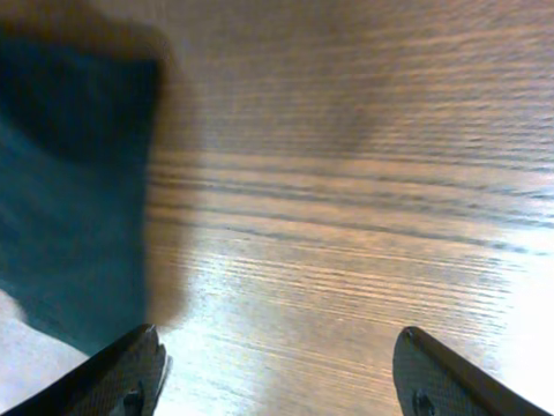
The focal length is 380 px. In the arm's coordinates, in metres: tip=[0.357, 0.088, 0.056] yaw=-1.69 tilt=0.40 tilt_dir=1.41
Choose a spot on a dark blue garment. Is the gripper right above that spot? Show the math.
Dark blue garment: pixel (32, 110)
Going straight down, the gripper lands at: (341, 233)
Offset right in the picture ≈ -0.155 m
Offset up in the picture ≈ 0.041 m
Picture right, in the arm's axes = (cos(yaw), sin(yaw)) = (cos(-1.69), sin(-1.69)) = (-0.119, -0.993)
Picture up, in the arm's axes = (-sin(yaw), cos(yaw)) = (0.993, -0.119)
Move = offset right × picture right + offset up × picture up = -0.155 × (-0.119, -0.993) + 0.041 × (0.993, -0.119) = (0.059, 0.149) m
New position = tip + move = (0.357, 0.088) + (0.059, 0.149) = (0.416, 0.237) m
Distance to move = √(0.059² + 0.149²) = 0.160 m
Lined up (within 0.02 m)? 0.160 ≥ 0.02, so no
